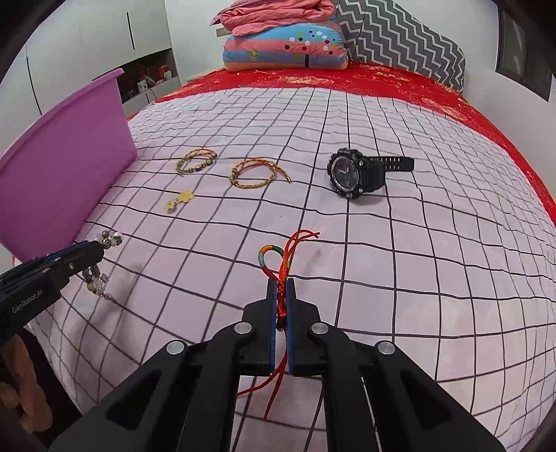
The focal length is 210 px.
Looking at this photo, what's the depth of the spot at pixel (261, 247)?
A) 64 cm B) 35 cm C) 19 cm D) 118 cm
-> C) 19 cm
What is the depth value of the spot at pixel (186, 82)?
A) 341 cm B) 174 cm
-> B) 174 cm
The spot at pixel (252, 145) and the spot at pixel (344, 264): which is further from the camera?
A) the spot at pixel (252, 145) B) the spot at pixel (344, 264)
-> A) the spot at pixel (252, 145)
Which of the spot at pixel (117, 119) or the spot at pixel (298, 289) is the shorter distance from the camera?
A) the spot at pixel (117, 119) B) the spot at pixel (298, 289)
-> B) the spot at pixel (298, 289)
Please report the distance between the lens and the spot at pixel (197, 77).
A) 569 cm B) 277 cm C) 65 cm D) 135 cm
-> D) 135 cm
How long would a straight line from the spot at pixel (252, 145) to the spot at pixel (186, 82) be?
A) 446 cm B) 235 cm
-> B) 235 cm
